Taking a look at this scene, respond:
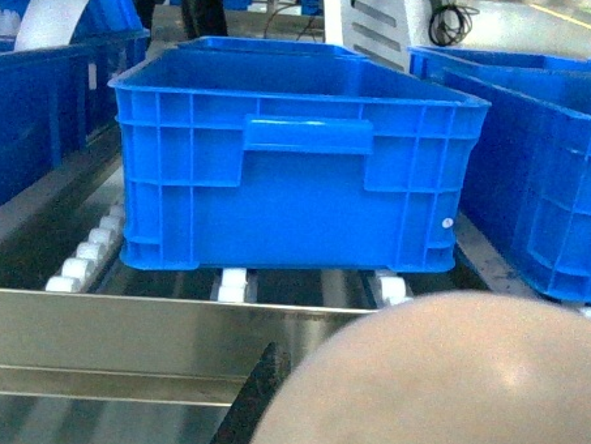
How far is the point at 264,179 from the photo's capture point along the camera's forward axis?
1.471 feet

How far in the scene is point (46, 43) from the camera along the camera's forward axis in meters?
0.734

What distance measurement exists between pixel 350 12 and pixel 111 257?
118.0cm

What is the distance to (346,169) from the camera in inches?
17.86

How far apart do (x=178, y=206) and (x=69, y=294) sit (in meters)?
0.113

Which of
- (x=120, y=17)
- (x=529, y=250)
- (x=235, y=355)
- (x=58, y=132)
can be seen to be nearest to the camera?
(x=235, y=355)

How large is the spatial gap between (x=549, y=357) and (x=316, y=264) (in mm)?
421

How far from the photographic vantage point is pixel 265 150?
1.436 ft

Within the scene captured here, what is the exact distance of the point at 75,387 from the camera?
0.420 meters

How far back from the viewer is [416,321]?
0.259ft

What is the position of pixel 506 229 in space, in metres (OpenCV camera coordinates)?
(0.225, 0.008, 0.567)

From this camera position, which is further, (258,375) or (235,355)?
(235,355)

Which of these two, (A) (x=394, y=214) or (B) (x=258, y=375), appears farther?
(A) (x=394, y=214)

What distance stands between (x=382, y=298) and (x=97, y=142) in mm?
505

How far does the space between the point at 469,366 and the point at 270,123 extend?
365 millimetres

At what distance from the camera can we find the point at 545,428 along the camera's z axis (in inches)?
2.51

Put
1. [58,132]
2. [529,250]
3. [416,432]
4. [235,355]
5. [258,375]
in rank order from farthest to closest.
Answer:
[58,132] > [529,250] > [235,355] > [258,375] > [416,432]

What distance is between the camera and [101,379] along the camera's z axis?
0.421 m

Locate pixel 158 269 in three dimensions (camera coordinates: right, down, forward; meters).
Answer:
(-0.124, 0.044, 0.476)

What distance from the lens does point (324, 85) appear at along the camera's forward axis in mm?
847

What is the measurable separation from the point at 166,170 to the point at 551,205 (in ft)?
1.161

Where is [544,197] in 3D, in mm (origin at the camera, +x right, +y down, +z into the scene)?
(238, -23, 509)

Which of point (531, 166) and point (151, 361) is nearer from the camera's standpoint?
point (151, 361)
